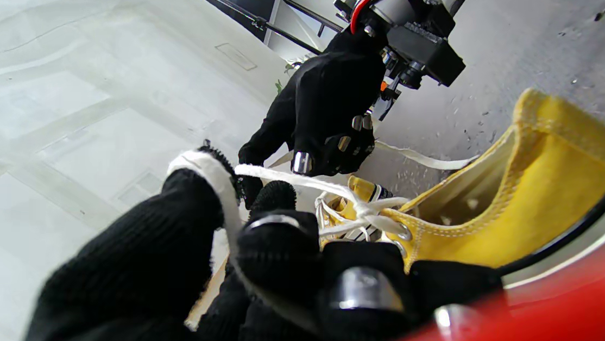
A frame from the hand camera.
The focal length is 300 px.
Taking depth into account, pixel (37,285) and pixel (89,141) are 249 millimetres apart.
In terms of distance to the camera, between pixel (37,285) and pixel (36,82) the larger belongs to pixel (36,82).
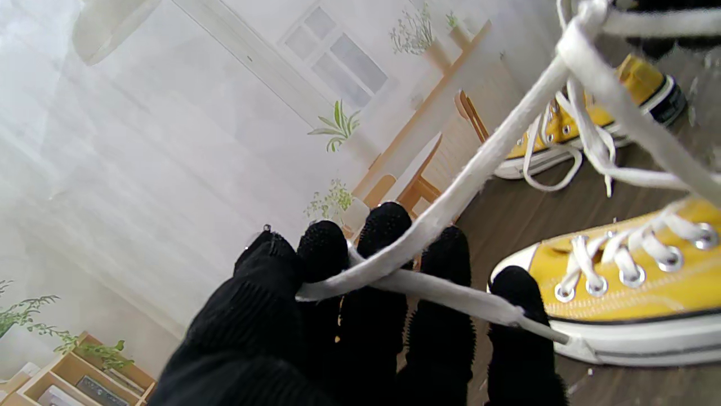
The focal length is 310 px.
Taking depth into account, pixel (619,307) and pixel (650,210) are 114 millimetres apart.
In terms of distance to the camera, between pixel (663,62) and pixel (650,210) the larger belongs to pixel (663,62).
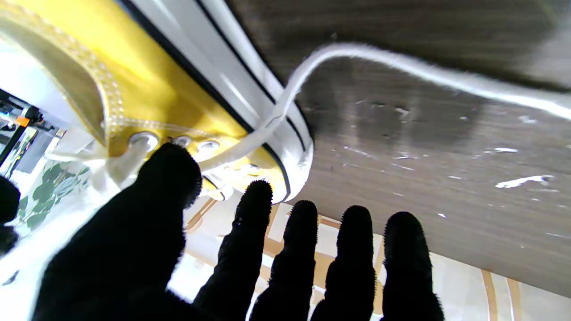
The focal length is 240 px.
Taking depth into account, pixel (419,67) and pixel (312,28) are 44 millimetres apart.
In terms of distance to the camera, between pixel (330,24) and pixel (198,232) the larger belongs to pixel (198,232).
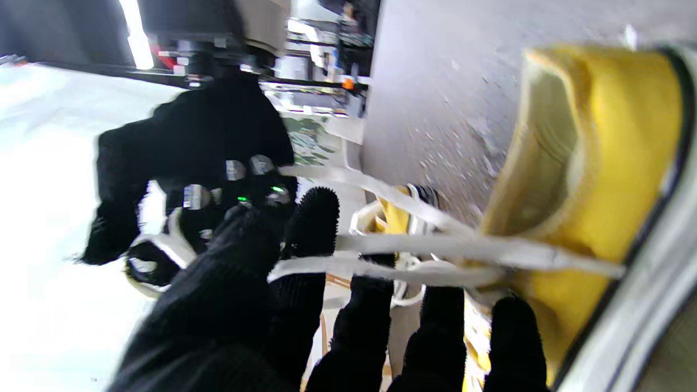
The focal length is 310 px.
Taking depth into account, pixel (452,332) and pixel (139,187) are 151 millimetres apart.
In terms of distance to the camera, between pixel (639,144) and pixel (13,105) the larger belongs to pixel (13,105).
